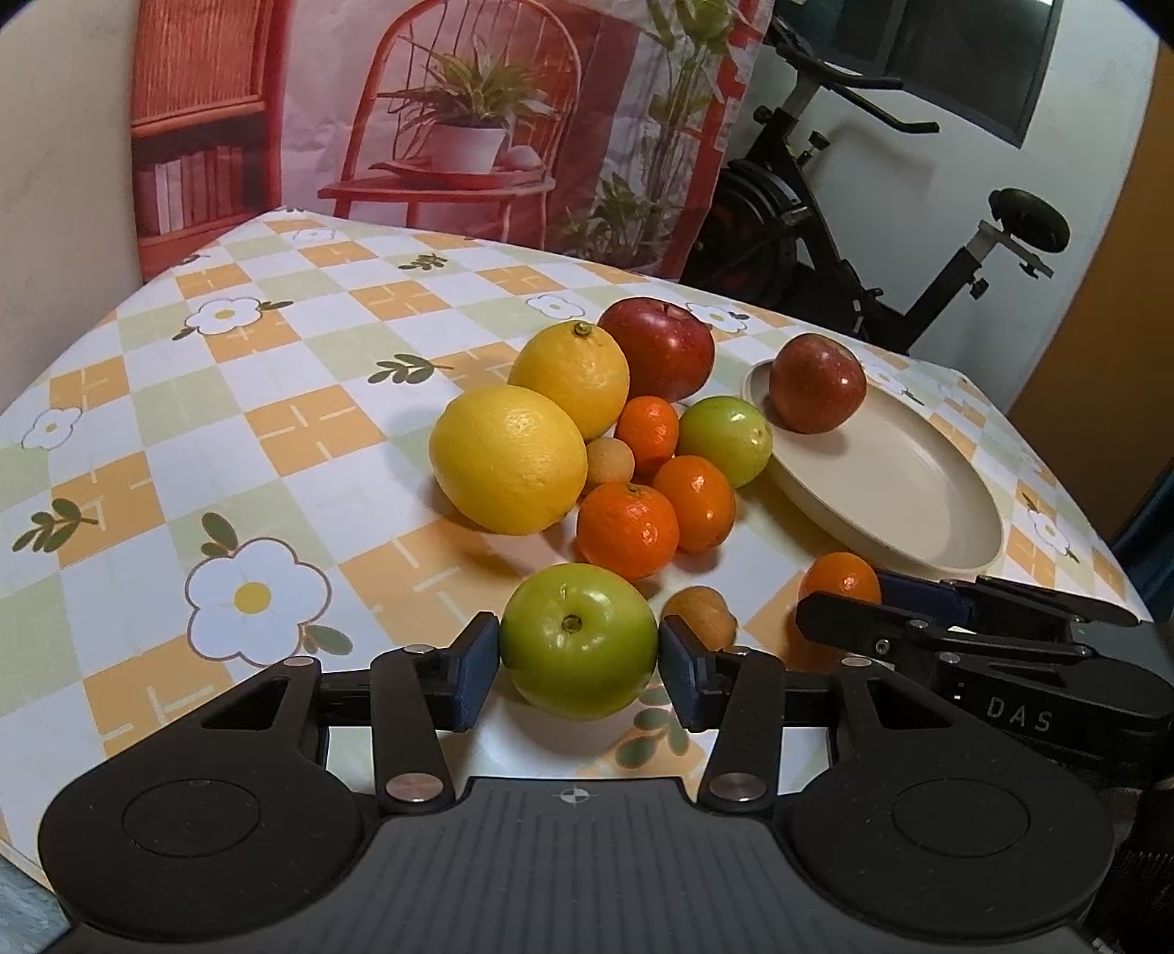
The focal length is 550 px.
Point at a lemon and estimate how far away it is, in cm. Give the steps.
Location: (507, 452)
Edge pixels: (442, 414), (574, 502)
Span in the image = √((574 − 442)² + (502 − 414)²) = 159 px
Actual span ≈ 5.8 cm
Depth = focal length × actual span / span in the image = 550 × 5.8 / 159 = 20.1 cm
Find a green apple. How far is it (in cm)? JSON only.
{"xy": [577, 641], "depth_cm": 13.7}
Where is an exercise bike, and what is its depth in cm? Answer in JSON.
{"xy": [764, 210], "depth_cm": 119.9}
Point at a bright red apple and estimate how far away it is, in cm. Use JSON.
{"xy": [817, 379], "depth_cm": 29.8}
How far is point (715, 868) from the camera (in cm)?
4.7
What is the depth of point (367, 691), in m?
0.090
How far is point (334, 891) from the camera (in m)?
0.041
